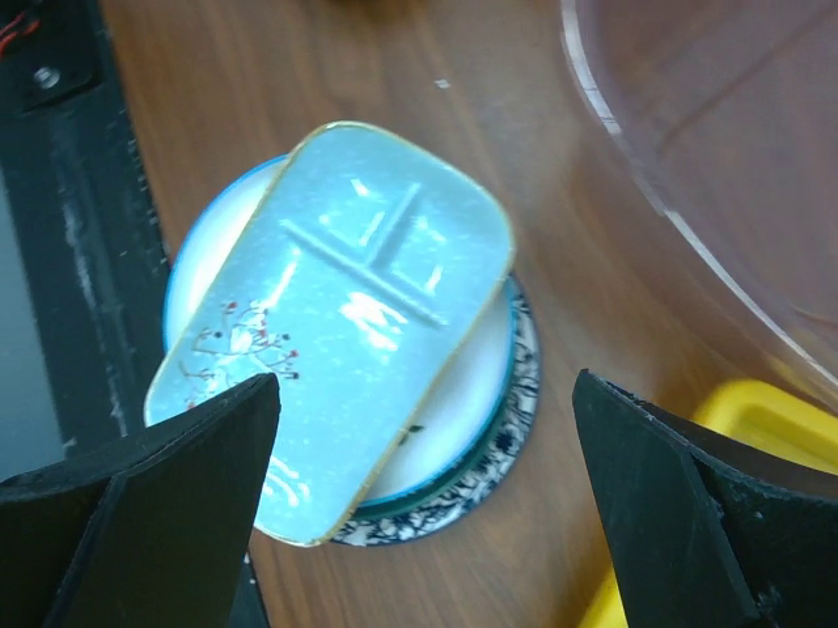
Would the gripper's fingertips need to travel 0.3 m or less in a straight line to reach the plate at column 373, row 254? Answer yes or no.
yes
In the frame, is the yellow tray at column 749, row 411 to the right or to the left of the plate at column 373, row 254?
right
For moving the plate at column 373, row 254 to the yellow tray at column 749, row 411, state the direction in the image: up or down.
down
